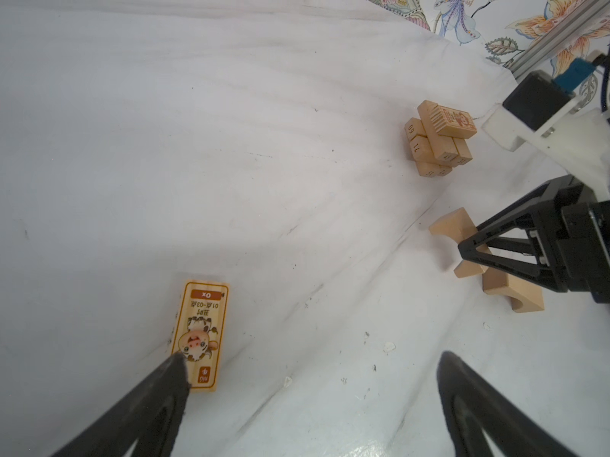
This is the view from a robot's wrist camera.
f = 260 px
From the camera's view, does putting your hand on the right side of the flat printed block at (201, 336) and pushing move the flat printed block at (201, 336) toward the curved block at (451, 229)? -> no
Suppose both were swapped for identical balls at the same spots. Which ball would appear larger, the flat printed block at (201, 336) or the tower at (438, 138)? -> the flat printed block
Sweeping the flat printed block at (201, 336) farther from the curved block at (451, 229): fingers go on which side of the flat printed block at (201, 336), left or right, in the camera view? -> right
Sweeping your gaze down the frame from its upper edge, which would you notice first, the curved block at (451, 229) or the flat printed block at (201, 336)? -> the curved block
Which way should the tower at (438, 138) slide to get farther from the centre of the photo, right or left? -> right
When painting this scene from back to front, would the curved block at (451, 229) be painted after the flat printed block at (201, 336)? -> no
